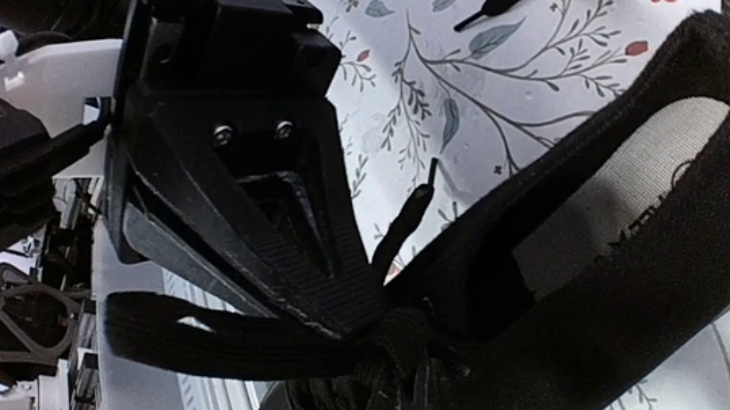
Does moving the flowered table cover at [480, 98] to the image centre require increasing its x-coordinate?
No.
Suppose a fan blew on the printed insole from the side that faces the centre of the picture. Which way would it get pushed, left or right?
Right.
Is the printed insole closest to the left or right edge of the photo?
Right.
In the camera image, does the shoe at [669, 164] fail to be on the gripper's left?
Yes.
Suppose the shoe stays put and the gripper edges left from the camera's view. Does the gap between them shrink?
No.
